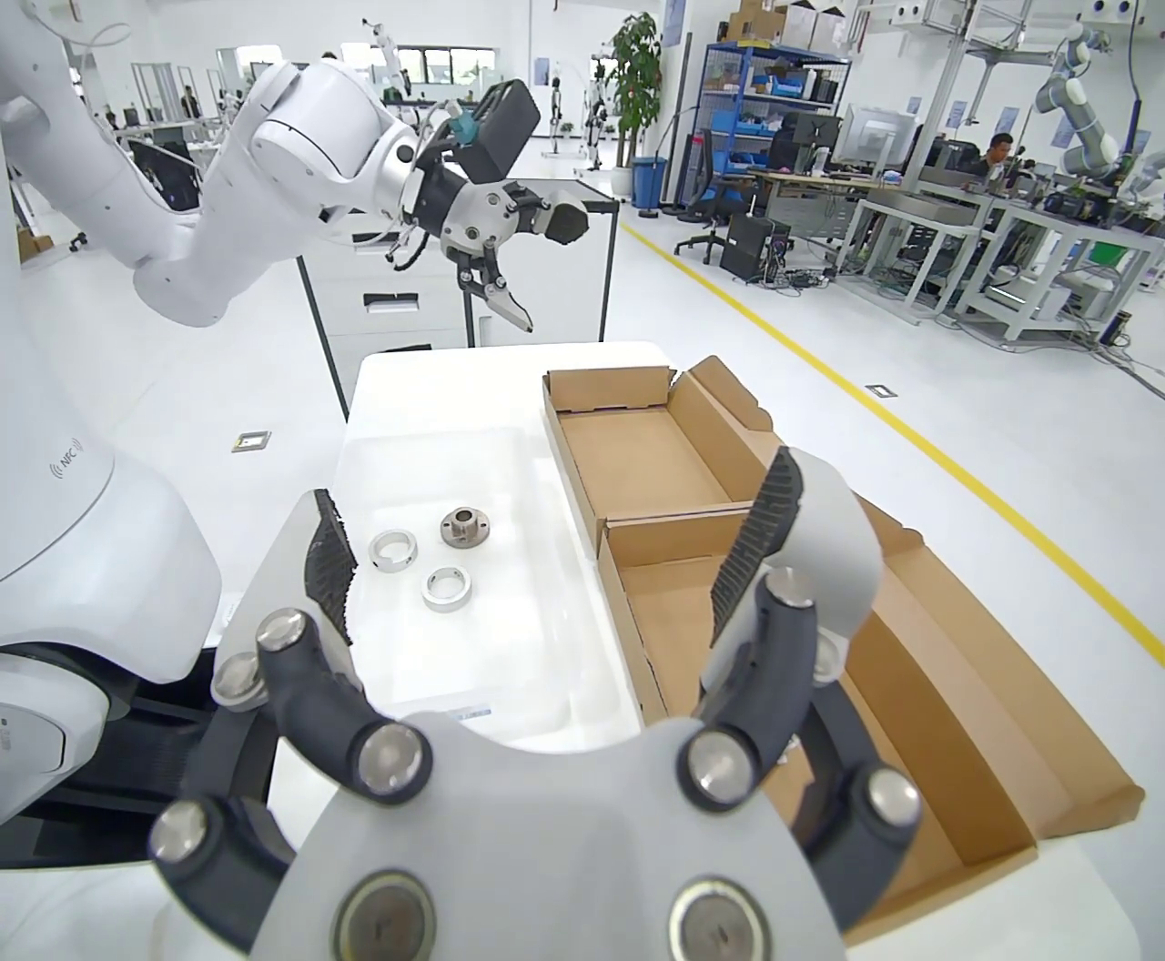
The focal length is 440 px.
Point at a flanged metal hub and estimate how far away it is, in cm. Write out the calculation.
Position in the image: (463, 528)
Edge pixels: (440, 528), (490, 528)
Span in pixels = 490 - 440 = 50 px
True span ≈ 5.5 cm
Distance = focal length × true span / span in pixels = 440 × 5.5 / 50 = 48.4 cm
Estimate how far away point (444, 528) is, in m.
0.501
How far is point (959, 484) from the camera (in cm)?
168.5
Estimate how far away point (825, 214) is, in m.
3.613
